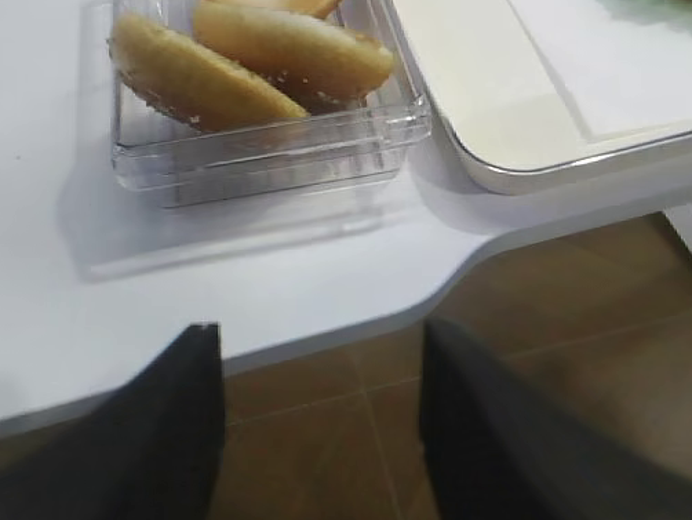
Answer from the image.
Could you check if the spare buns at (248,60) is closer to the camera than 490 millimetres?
Yes.
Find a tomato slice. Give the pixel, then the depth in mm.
Can't see any tomato slice.
